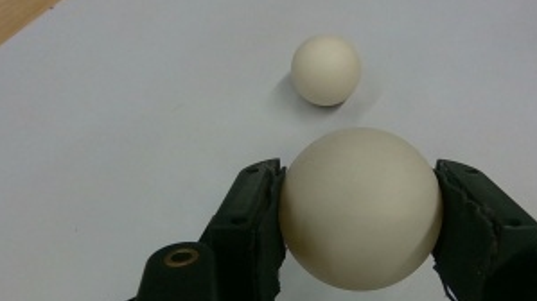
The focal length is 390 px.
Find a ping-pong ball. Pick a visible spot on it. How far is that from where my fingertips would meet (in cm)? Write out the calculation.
Where the fingertips would meet: at (354, 205), depth ≈ 11.4 cm
Ping-pong ball: at (360, 196), depth ≈ 7.3 cm
Ahead = object depth − fingertip depth = 7.3 − 11.4 = -4.1 cm
Right of the fingertips ≈ -0.2 cm
Down from the fingertips ≈ -0.4 cm
Total distance = √(ahead² + right² + down²) = √((-4.1)² + (-0.2)² + (-0.4)²) = 4.1 cm
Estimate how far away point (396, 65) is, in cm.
25.0
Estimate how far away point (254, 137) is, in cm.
23.1
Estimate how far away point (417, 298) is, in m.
0.188
